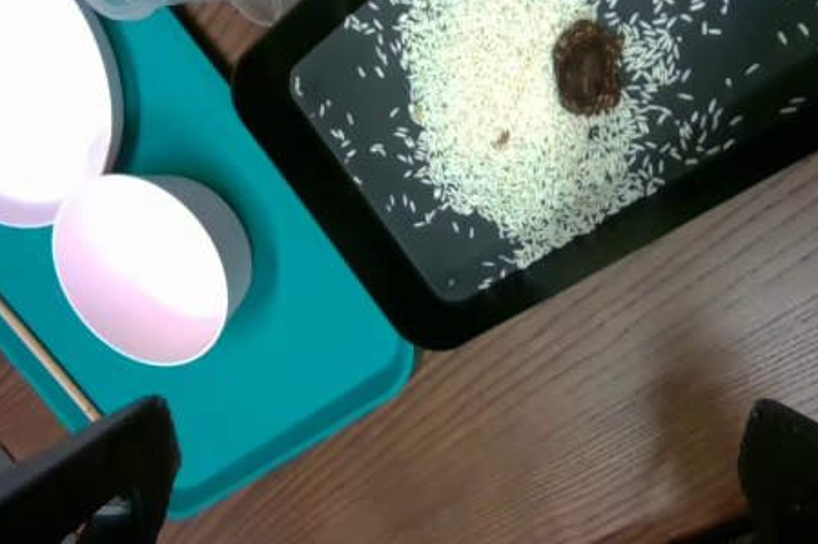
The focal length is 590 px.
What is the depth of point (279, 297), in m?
0.38
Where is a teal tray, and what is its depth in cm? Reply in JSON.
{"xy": [308, 361], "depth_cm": 39.2}
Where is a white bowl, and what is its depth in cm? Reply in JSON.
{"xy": [152, 246], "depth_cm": 38.4}
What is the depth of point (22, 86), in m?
0.38
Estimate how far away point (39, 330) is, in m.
0.45
